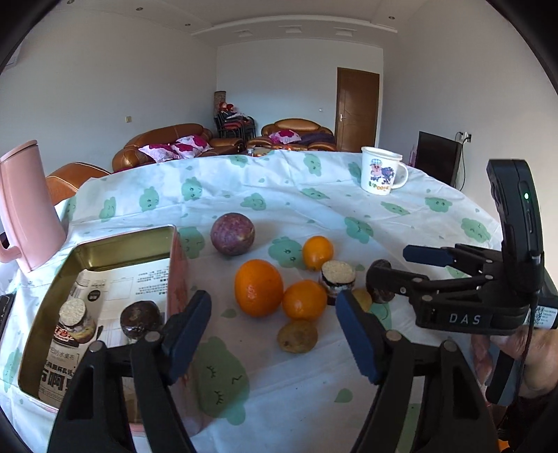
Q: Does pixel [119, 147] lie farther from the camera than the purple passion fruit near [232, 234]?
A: Yes
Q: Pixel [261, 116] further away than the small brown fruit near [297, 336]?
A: Yes
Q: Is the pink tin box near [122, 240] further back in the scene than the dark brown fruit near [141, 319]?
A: Yes
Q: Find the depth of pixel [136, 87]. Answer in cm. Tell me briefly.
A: The range from the camera to pixel [136, 87] is 192.0 centimeters.
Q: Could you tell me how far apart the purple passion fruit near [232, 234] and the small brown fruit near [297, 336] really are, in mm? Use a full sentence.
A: A string stretched from the purple passion fruit near [232, 234] to the small brown fruit near [297, 336] would measure 128 millimeters.
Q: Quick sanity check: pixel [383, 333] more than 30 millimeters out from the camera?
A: Yes
